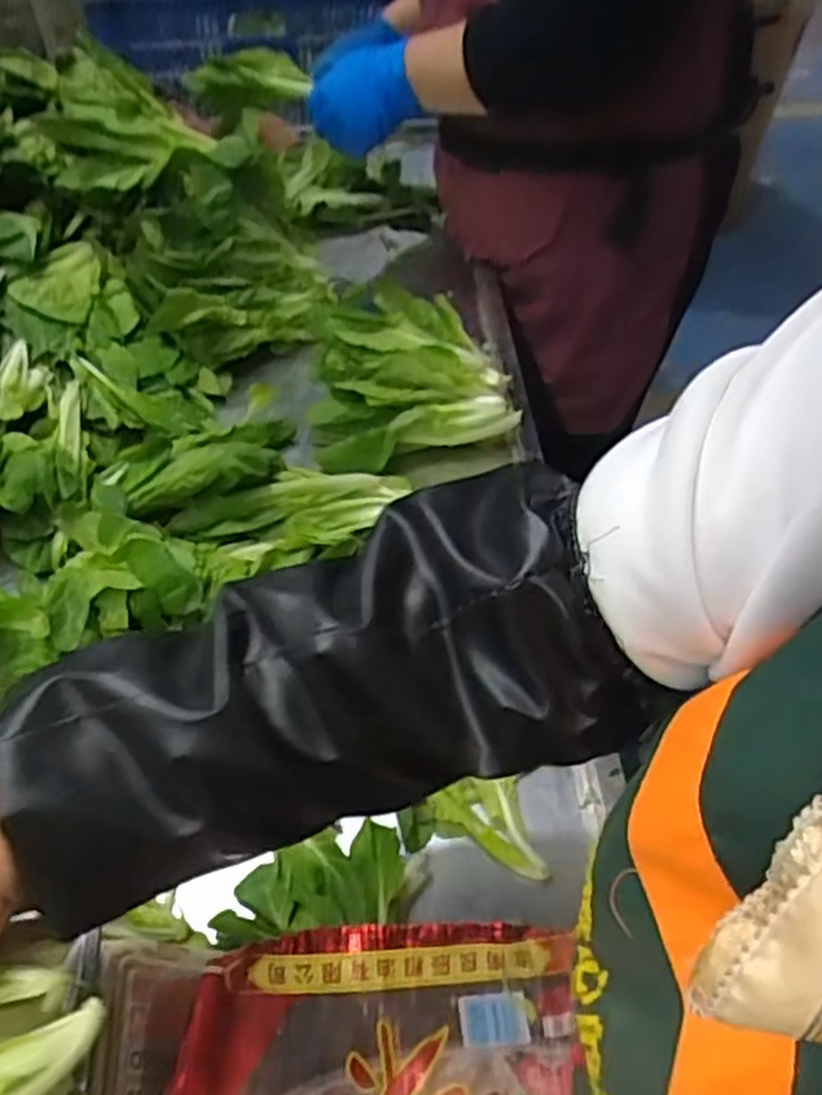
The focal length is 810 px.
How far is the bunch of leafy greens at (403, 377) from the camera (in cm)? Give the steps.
Opposite edges: (312, 413), (520, 413)
Actual size ≈ 20.6 cm
Size in pixels = 520 - 312 = 208 px
Distance = focal length · actual size / size in pixels = 810 · 20.6 / 208 = 80.2 cm
